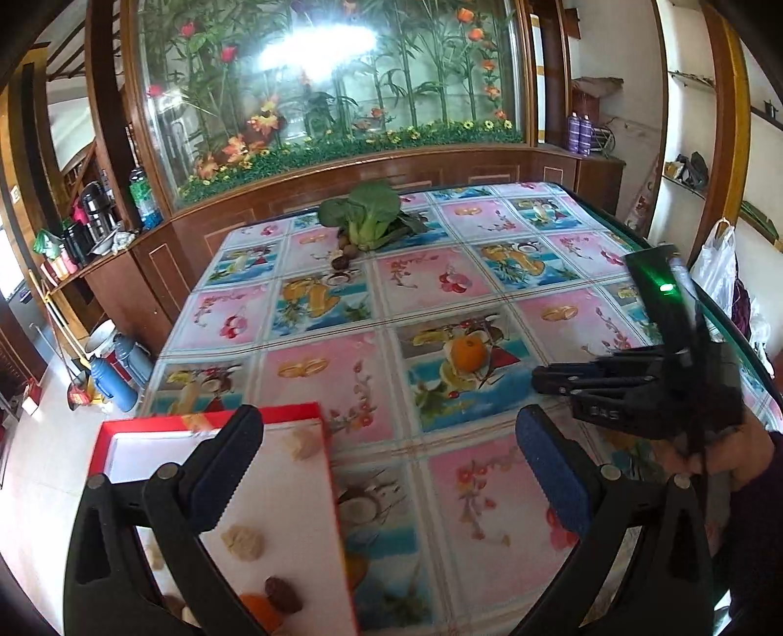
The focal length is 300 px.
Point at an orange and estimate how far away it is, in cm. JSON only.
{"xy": [469, 352], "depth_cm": 24.8}
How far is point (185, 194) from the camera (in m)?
1.041
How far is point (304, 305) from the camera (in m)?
0.361
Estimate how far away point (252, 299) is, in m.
0.386
